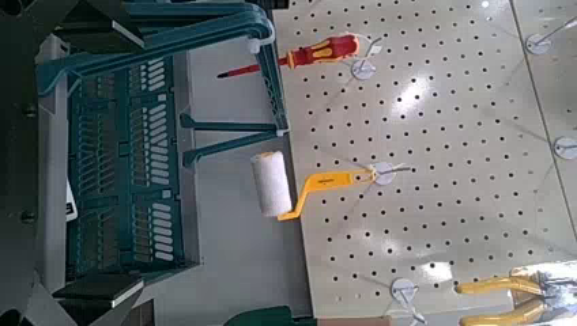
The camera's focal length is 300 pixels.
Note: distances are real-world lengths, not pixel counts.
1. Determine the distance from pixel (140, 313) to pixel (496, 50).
0.715 metres
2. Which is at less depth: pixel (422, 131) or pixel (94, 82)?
pixel (94, 82)
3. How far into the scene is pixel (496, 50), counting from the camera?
0.477 metres
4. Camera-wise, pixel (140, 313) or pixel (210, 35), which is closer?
pixel (210, 35)
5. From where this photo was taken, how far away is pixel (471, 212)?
0.443 metres
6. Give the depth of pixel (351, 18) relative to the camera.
0.501 metres
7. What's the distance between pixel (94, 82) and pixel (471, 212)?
0.553 metres
